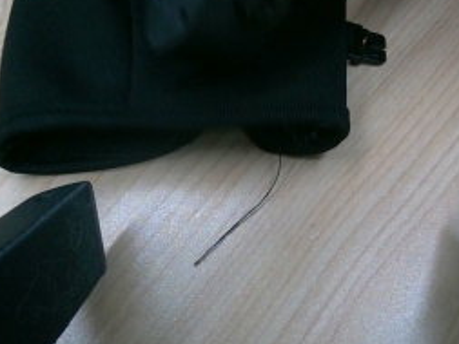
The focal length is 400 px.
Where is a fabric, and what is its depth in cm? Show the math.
Position in the image: (104, 104)
Opposite edges: (0, 80), (345, 80)
Apparent size = 345 - 0 = 345 px
Physical size: about 8.0 cm
Depth = focal length * physical size / apparent size = 400 * 8.0 / 345 = 9.3 cm
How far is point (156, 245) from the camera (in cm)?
9.7
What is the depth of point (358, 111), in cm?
11.2
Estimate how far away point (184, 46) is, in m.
0.078
